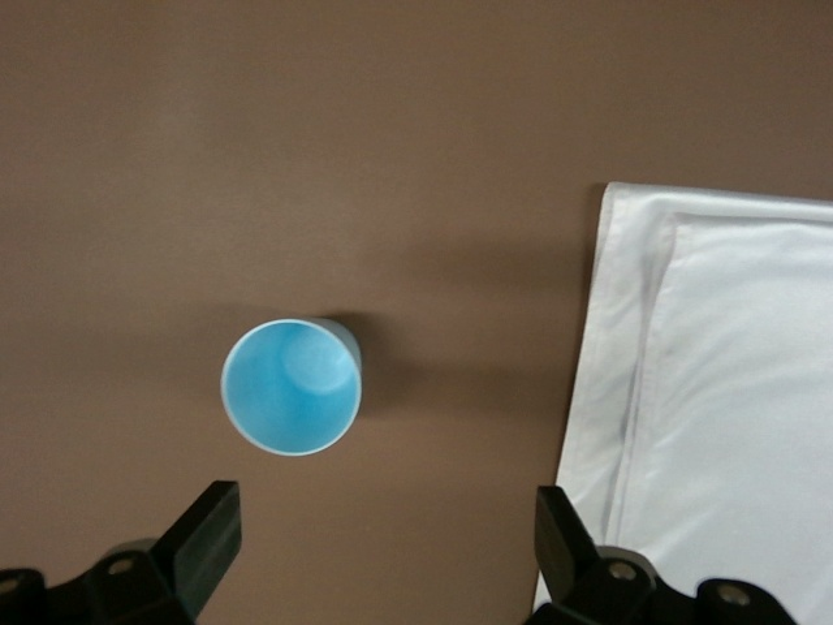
Q1. In the camera's view, shifting the gripper which way, left or right, would widen the sideways gap to the blue cup?
A1. Right

Q2. If this image were rotated 180 degrees, which side of the gripper would the blue cup be on, left or right?
A2. Right

